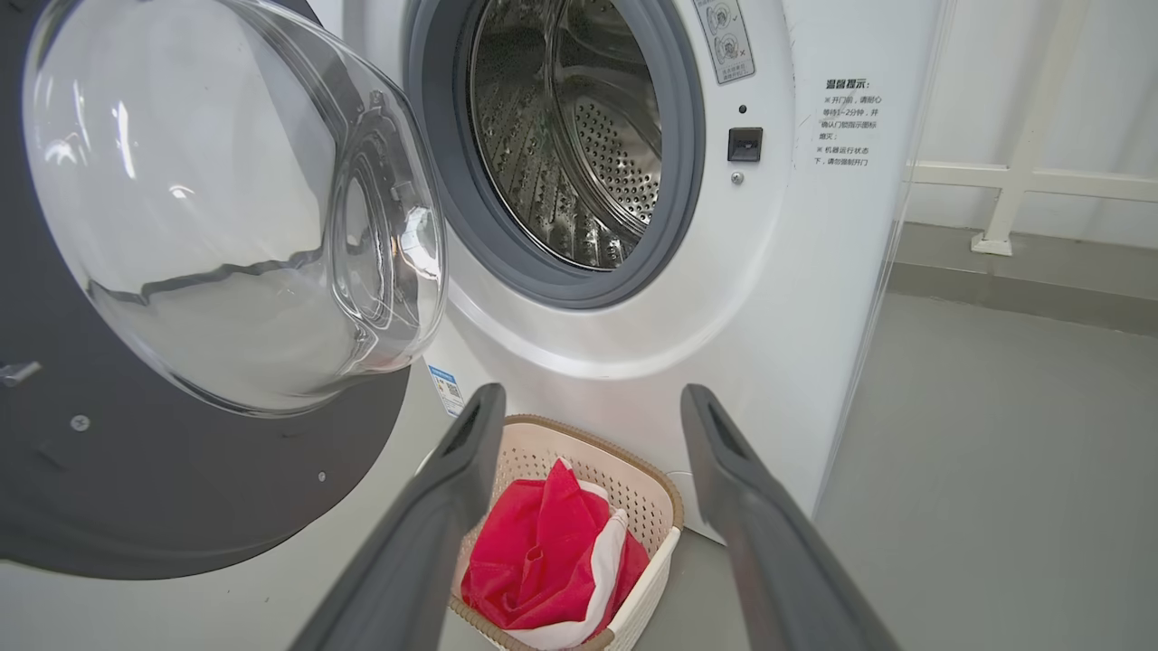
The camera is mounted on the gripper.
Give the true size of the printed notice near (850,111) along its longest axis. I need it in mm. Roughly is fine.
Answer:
approximately 50 millimetres
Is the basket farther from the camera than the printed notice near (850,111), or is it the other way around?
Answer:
the basket
